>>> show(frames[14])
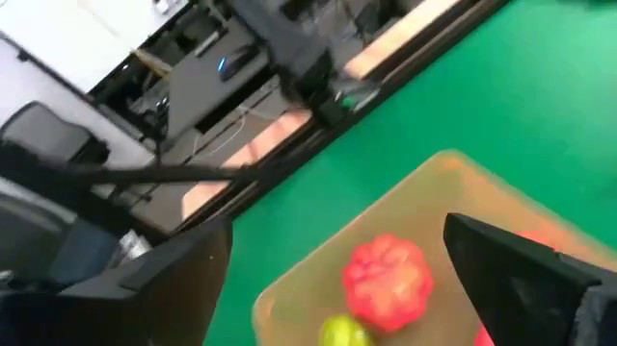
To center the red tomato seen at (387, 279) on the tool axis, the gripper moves 2.0 inches to the right and 4.9 inches down.
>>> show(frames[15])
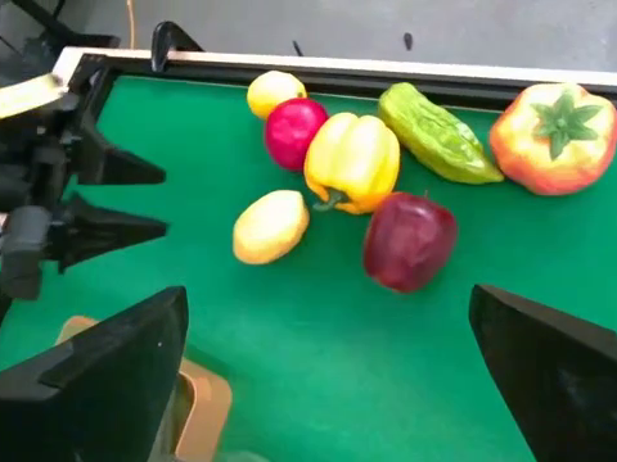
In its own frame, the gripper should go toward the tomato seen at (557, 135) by 6.5 inches to the right and 0.7 inches up.
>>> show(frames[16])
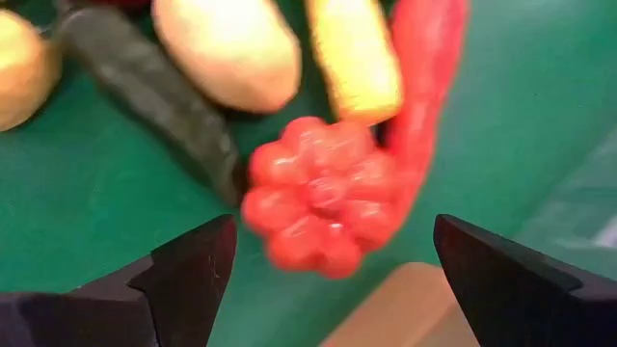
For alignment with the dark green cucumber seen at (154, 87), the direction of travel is left.
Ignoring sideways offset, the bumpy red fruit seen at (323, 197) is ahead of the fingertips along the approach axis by 1.2 inches.
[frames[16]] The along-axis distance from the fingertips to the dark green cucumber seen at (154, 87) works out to 2.5 inches.
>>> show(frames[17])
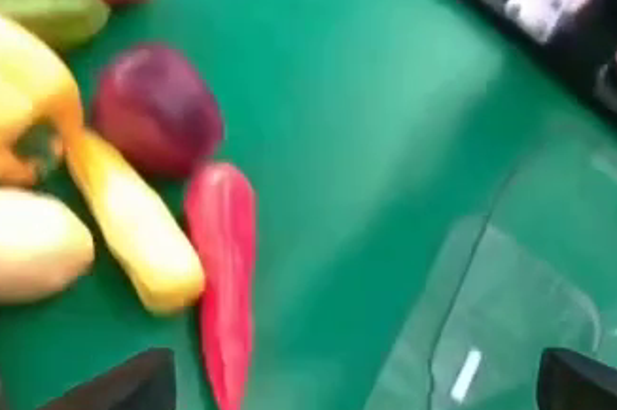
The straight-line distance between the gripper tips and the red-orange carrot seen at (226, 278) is 9.6 inches.
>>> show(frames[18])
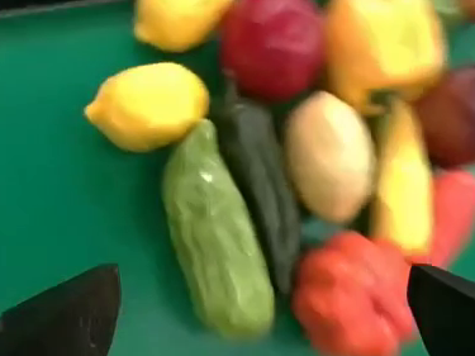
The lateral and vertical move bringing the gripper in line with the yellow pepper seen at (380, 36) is 3.1 inches to the right and 2.9 inches up.
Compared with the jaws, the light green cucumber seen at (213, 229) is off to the left.
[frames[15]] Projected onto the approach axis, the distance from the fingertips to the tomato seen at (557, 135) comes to 7.6 inches.
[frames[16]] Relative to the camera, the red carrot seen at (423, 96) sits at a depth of 6.8 inches.
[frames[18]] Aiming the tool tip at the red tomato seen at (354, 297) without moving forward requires 2.4 inches to the right and 2.8 inches down.
